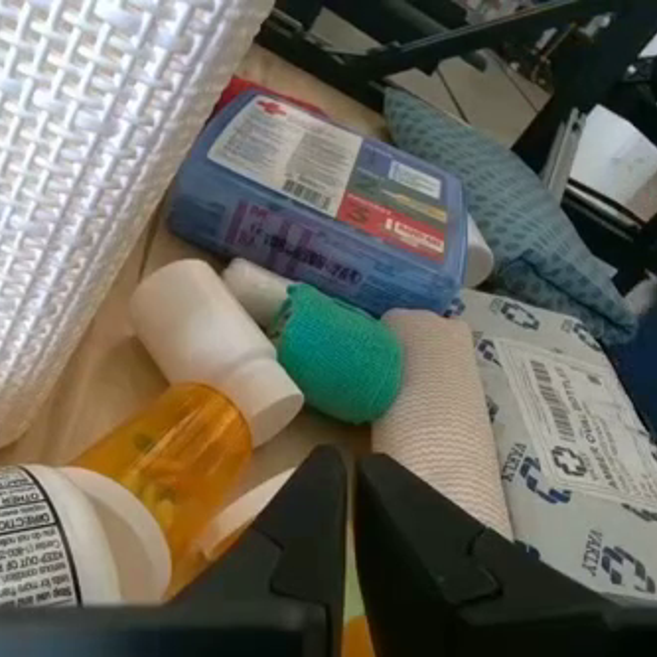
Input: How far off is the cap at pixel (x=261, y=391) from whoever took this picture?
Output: 25.3 cm
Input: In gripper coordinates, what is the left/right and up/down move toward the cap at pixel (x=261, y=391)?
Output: Left by 2.3 cm and down by 4.2 cm
